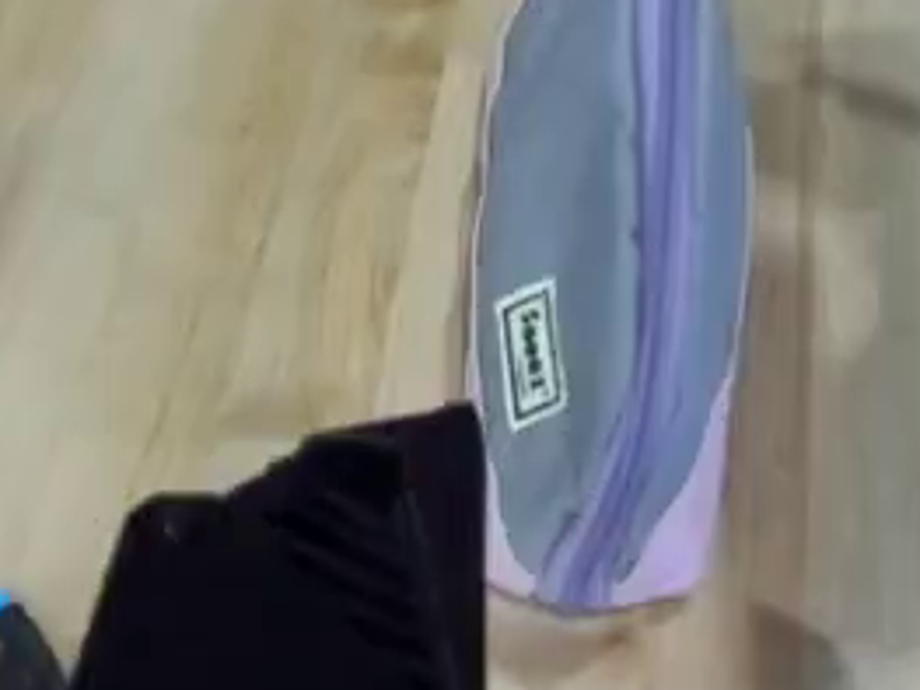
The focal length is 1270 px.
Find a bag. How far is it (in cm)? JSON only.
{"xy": [613, 131], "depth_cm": 33.8}
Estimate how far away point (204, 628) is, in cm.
12.1
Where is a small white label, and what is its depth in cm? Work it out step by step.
Location: (529, 306)
Edges: (526, 287), (538, 423)
Size in pixels = sqrt((538 - 526)**2 + (423 - 287)**2) = 137 px
Real size ~ 3.9 cm
Distance from the camera = focal length * real size / size in pixels = 1270 * 3.9 / 137 = 36.2 cm
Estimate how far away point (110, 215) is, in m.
0.430
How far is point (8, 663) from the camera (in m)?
0.350
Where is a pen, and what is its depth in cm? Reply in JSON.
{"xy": [22, 663], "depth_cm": 35.0}
